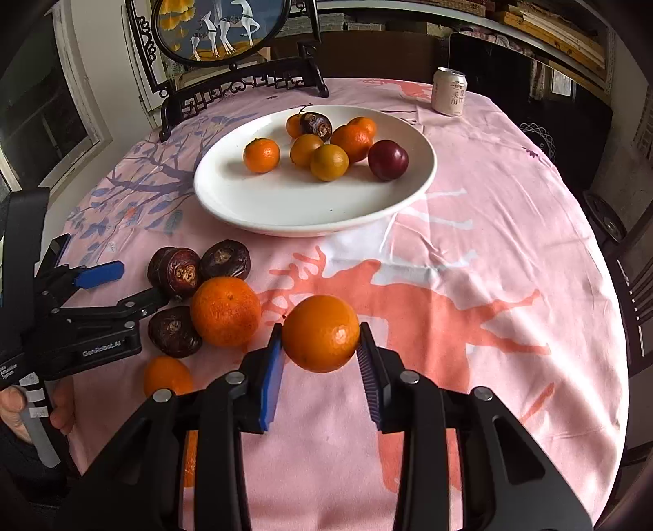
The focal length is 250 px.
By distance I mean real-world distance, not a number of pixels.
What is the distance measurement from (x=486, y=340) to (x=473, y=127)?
356mm

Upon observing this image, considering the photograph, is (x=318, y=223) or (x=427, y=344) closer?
(x=427, y=344)

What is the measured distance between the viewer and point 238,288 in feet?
0.480

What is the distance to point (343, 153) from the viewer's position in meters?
0.221

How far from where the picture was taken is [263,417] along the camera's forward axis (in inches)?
2.46

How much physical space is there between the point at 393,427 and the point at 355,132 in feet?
0.812

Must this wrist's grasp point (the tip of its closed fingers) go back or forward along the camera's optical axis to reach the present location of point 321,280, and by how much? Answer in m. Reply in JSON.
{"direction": "forward", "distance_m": 0.054}

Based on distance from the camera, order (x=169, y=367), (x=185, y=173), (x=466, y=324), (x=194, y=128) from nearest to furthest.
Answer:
(x=169, y=367) < (x=466, y=324) < (x=185, y=173) < (x=194, y=128)

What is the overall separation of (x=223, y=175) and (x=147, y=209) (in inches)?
4.80

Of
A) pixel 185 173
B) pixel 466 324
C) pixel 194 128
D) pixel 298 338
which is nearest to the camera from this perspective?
pixel 298 338

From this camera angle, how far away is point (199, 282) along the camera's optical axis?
0.169 metres

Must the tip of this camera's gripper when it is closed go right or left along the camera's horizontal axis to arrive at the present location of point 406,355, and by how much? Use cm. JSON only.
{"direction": "right", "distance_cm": 5.1}

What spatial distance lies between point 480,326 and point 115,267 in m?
0.324

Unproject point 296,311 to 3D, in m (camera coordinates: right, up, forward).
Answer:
(-0.012, -0.020, 0.109)

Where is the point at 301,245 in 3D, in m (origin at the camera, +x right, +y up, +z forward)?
(-0.018, 0.017, 0.202)

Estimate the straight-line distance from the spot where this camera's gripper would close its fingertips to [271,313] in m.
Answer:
0.055

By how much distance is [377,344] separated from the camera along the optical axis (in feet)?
0.496

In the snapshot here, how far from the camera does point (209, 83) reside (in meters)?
0.413

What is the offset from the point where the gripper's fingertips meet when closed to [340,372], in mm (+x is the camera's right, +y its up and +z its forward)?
(9, -28, 14)

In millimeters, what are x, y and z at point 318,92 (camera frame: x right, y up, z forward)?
(-12, 395, 469)

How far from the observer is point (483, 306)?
14.9 cm

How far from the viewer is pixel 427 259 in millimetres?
182

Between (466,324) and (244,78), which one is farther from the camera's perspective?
(244,78)

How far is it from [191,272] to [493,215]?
0.271 metres

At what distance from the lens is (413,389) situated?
0.068 metres

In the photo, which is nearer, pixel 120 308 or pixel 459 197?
pixel 120 308

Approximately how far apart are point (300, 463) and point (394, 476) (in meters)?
0.055
